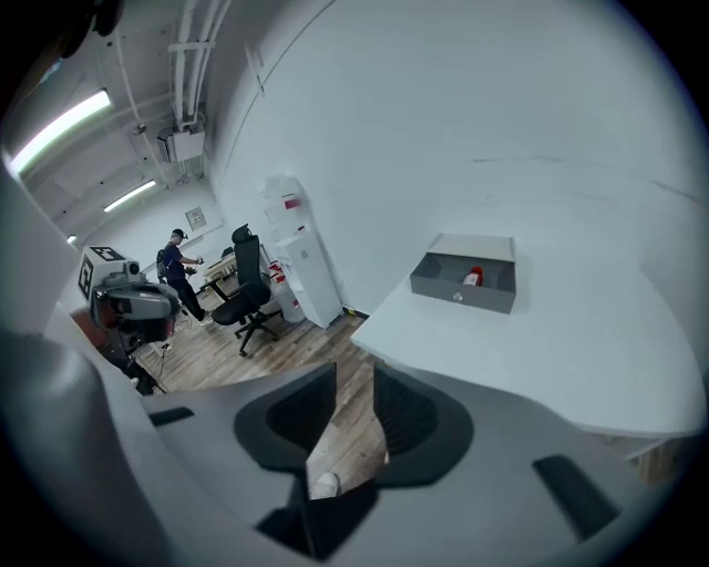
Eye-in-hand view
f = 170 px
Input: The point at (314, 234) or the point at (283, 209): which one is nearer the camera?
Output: The point at (283, 209).
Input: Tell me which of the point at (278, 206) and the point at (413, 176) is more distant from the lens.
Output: The point at (278, 206).
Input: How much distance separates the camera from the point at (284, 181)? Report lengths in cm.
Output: 100.8 cm.
